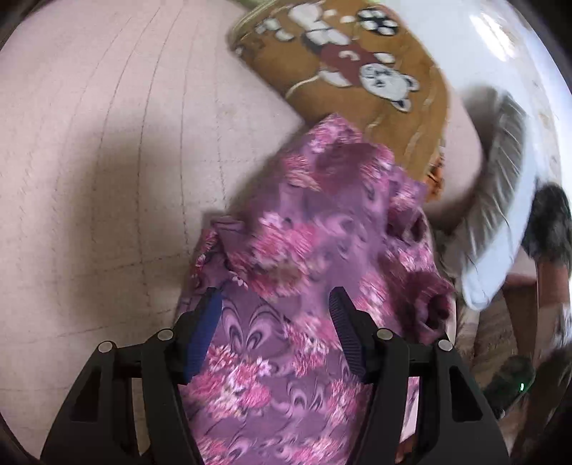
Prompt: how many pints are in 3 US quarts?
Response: 6 pints

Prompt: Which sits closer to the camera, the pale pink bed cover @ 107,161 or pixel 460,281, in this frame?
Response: pale pink bed cover @ 107,161

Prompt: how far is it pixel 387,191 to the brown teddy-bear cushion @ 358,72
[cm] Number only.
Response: 18.2

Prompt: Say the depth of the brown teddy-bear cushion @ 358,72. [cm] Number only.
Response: 23.7

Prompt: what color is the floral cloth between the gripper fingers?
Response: It's purple with a pink floral pattern.

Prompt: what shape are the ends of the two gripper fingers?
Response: They taper to narrow, angled tips.

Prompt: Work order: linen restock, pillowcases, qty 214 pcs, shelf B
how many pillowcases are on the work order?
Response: 214 pcs

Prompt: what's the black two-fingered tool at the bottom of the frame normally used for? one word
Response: Gripping

